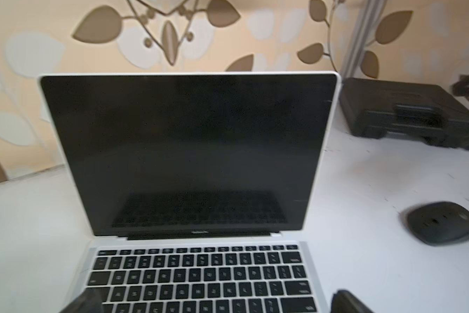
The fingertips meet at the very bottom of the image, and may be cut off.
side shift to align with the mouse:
323 millimetres right
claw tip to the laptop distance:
190 millimetres
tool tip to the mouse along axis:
206 millimetres
